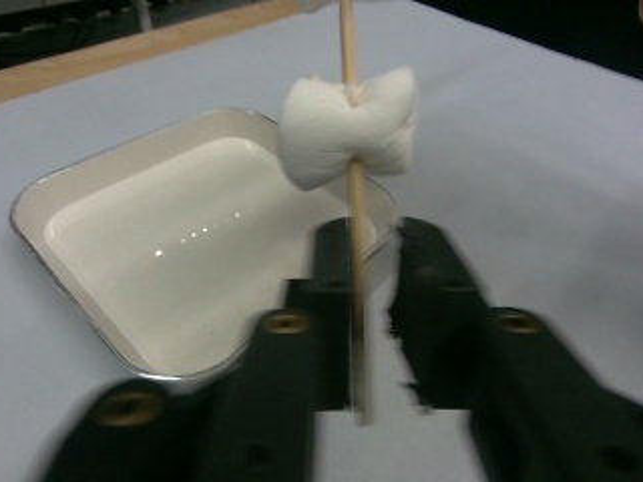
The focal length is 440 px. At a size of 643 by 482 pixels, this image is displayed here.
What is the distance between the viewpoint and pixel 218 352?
7.24 inches

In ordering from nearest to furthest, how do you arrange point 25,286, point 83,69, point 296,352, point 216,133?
point 296,352 < point 25,286 < point 216,133 < point 83,69

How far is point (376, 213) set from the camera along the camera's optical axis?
236 millimetres

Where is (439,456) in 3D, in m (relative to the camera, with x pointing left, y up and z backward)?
(-0.044, -0.080, -0.160)

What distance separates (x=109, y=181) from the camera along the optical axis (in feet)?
0.819

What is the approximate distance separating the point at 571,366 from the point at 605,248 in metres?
0.221

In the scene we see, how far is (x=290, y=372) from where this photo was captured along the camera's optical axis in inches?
2.43

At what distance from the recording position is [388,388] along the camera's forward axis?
0.177 metres

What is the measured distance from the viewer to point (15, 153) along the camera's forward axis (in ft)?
0.891

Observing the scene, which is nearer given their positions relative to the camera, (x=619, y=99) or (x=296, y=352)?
(x=296, y=352)

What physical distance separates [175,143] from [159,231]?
0.225ft

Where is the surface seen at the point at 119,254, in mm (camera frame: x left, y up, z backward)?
(100, -6, -218)

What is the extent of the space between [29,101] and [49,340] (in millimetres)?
211

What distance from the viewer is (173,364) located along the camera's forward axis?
0.179m

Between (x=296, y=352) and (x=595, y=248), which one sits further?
(x=595, y=248)

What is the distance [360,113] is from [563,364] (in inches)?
2.71

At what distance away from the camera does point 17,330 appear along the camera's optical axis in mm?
188

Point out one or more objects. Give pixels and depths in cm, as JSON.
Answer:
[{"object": "white tray", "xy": [157, 250], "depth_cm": 22.1}, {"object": "wooden skewer", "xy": [354, 250], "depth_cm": 9.5}]
